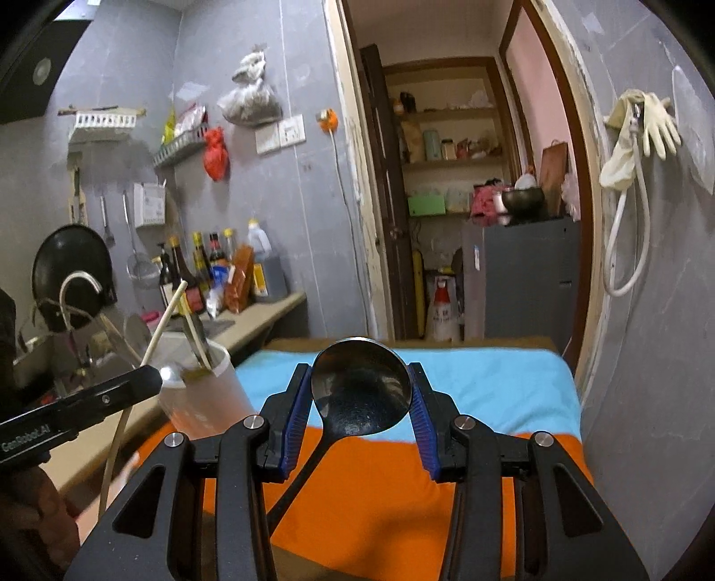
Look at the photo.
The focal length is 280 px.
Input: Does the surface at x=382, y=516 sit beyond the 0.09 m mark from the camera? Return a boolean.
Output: true
